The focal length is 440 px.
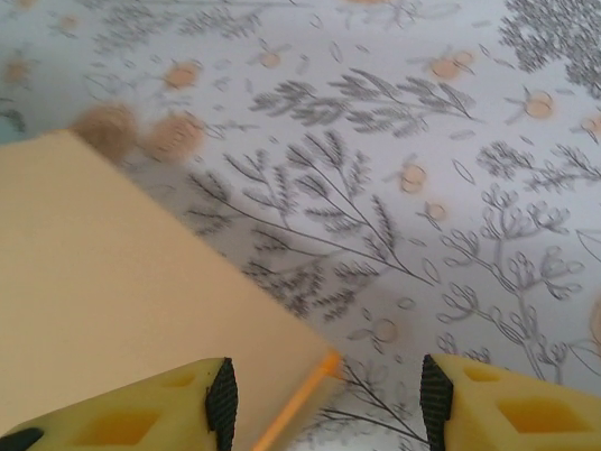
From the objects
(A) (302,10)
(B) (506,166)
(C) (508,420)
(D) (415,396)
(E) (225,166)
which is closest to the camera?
(C) (508,420)

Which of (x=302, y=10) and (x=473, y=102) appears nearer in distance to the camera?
(x=473, y=102)

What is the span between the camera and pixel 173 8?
253 mm

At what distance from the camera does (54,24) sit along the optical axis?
266 mm

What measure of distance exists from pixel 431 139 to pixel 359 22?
0.080 metres

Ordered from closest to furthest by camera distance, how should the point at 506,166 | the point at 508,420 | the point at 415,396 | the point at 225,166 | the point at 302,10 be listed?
the point at 508,420, the point at 415,396, the point at 506,166, the point at 225,166, the point at 302,10

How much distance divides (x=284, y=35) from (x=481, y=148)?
12.0cm

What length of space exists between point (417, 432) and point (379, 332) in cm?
3.8

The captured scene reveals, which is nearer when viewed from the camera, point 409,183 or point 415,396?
point 415,396

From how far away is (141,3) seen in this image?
0.259 m

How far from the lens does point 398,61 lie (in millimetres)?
215

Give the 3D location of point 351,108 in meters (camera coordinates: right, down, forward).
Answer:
(0.025, -0.057, 0.211)

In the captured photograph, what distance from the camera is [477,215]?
0.598 feet

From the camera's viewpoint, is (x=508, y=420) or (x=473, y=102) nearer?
(x=508, y=420)

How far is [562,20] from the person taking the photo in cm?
20.7

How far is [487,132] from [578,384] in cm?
10.9

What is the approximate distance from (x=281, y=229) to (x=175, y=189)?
0.188ft

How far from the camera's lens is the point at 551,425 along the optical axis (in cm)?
7.0

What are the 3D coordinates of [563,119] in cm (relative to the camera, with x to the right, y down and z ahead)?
(12.0, -4.8, 19.0)

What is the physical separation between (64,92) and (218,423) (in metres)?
0.229

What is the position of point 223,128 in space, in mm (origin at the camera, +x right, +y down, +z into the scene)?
(-38, -48, 219)

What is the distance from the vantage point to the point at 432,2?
0.734 ft

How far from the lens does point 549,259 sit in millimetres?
171
